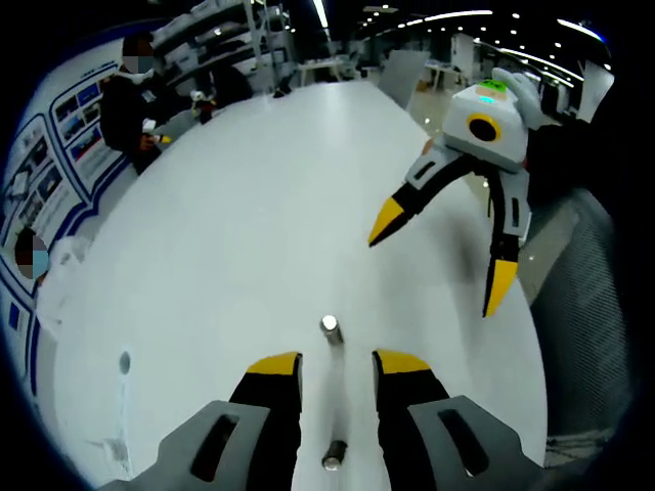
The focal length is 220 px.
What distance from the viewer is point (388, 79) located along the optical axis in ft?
2.938

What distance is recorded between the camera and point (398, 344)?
201mm

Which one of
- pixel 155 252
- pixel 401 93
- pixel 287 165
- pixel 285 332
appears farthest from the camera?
pixel 401 93

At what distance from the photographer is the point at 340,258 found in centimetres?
27.5

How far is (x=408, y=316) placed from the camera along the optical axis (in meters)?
0.218

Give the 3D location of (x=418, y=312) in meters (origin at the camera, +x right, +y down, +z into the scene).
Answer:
(0.094, 0.068, 0.219)

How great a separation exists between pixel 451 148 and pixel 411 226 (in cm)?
14.4

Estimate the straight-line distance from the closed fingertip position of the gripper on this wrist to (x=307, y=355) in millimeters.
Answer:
106

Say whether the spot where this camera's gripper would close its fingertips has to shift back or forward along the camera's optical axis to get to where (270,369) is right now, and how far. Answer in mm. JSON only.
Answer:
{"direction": "back", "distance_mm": 31}

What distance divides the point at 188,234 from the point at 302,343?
0.981 feet

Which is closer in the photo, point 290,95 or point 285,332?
point 285,332

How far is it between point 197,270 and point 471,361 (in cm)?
38.4

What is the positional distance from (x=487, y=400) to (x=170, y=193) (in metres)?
0.761

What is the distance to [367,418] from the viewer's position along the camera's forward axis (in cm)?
15.7

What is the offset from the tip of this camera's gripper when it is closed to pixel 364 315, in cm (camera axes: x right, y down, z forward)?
(3.1, 1.2, 11.0)

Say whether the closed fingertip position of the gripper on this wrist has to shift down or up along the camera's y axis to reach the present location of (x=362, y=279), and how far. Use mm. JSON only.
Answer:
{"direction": "up", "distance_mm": 24}

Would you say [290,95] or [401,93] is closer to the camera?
[401,93]

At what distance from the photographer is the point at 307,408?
16.9 cm

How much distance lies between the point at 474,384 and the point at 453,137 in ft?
0.782

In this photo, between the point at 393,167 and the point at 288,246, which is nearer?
the point at 288,246

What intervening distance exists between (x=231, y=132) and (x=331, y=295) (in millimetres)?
782

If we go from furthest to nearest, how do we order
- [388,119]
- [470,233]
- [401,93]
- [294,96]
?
[294,96]
[401,93]
[388,119]
[470,233]

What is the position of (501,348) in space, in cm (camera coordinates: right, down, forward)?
(19.3, 11.2, 17.2)

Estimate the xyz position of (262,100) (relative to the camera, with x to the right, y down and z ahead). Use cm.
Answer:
(-42.7, -91.4, 104.5)

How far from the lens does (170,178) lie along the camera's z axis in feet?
1.759

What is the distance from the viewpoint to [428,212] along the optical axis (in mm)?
309

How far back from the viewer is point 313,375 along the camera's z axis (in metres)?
0.190
